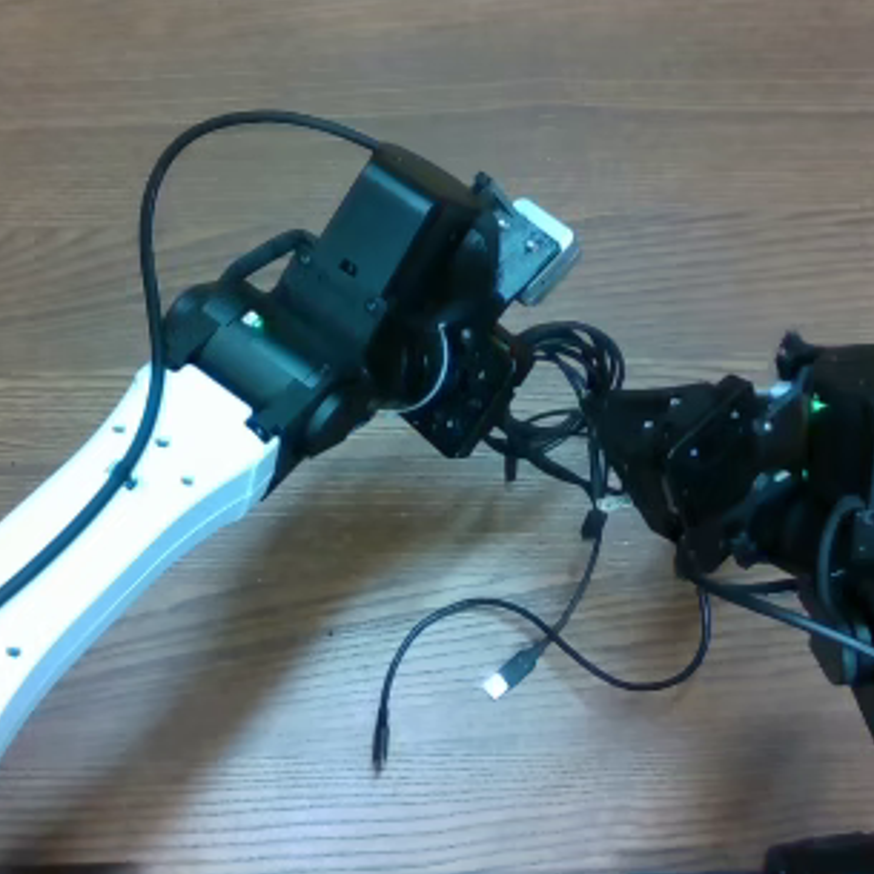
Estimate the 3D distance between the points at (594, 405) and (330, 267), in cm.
26.3
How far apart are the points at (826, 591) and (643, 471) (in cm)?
13.0
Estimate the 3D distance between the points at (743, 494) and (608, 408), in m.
0.116
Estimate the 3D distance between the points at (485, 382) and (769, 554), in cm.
17.1
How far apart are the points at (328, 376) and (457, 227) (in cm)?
10.3
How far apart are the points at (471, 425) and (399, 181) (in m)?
0.163
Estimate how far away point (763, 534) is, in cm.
65.8
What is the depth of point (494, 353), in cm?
66.3
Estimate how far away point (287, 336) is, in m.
0.536
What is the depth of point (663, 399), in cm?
73.7
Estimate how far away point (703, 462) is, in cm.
69.0
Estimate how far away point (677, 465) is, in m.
0.679
